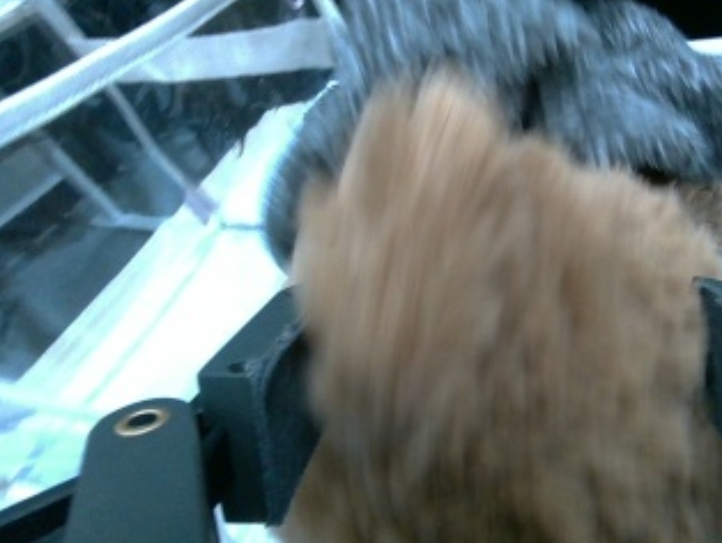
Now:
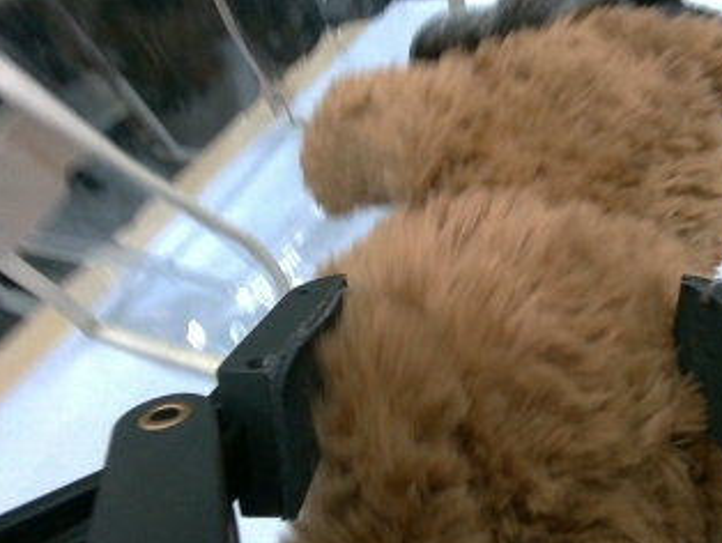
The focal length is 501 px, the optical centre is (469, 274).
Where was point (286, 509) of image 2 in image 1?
on the gripper
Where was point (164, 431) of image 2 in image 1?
on the gripper
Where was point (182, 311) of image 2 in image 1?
hidden
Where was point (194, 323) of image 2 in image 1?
hidden
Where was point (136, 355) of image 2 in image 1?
hidden
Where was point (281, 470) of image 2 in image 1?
on the gripper
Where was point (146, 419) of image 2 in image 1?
on the gripper
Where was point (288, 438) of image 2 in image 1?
on the gripper
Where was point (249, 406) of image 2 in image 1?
on the gripper
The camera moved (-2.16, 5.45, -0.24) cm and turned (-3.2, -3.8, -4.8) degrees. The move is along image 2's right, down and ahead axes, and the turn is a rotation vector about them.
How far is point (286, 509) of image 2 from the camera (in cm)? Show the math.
Match in image 1: it moves with the camera, so can't triangulate
Estimated depth ≈ 7.2 cm
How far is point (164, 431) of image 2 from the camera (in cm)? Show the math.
Match in image 1: it moves with the camera, so can't triangulate
Estimated depth ≈ 6.1 cm
